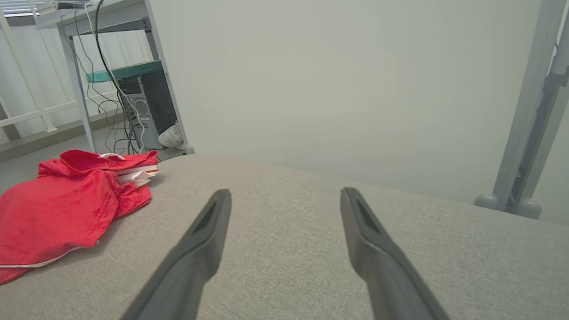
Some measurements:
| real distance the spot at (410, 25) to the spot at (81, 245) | 64.1 cm. |
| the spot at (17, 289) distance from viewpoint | 28.3 cm. |
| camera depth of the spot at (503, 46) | 47.1 cm. |
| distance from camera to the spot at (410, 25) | 53.2 cm. |
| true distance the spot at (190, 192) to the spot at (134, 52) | 280.7 cm. |
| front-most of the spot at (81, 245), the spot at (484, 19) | The spot at (81, 245). |
